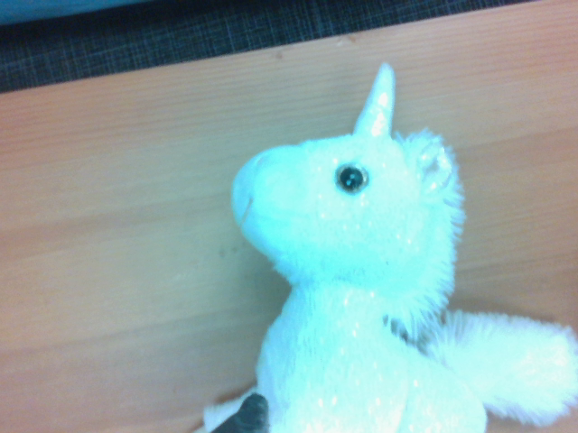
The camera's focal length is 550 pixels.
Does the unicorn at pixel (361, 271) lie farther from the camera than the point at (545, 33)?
No.
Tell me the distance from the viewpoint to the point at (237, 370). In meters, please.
~0.247 m.
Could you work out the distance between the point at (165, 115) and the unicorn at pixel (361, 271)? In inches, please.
~4.9 in.
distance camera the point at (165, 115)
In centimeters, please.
~26.4 cm.
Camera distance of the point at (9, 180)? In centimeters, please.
~26.1 cm.
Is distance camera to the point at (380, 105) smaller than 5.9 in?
No.
